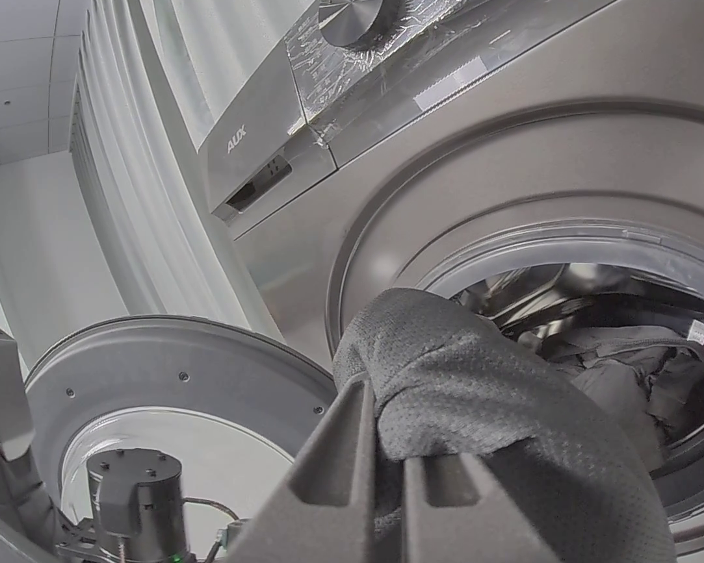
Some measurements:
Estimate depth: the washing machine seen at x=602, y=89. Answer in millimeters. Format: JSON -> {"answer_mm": 116}
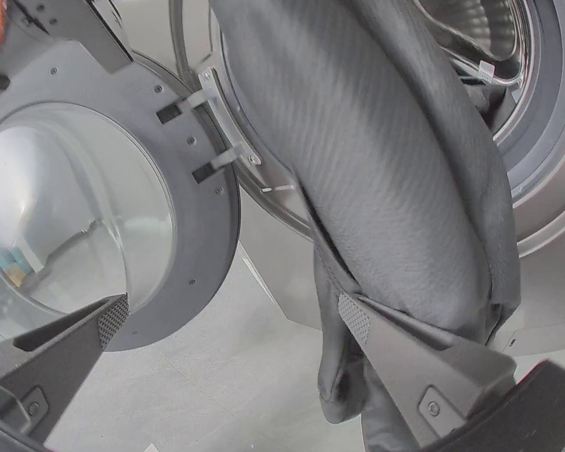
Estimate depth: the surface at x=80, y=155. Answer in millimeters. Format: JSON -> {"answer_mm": 174}
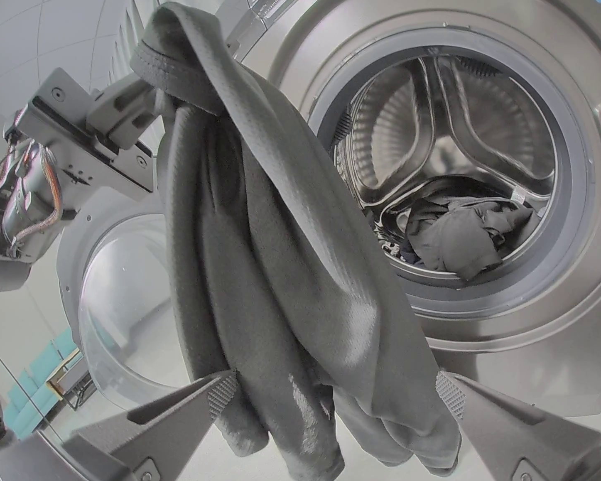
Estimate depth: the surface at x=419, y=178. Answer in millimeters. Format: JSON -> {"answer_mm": 435}
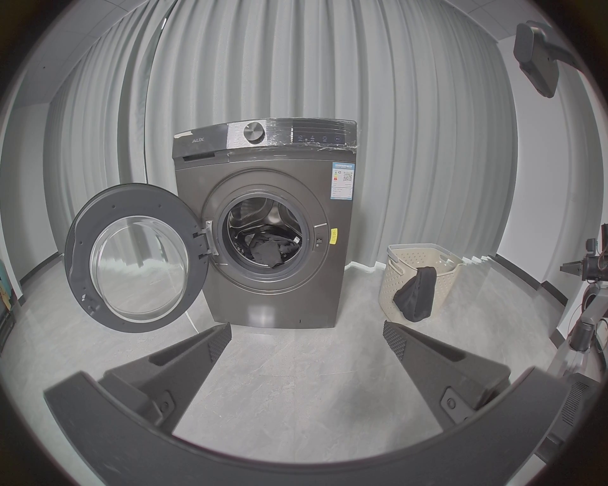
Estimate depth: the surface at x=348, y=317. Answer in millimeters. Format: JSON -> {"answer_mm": 802}
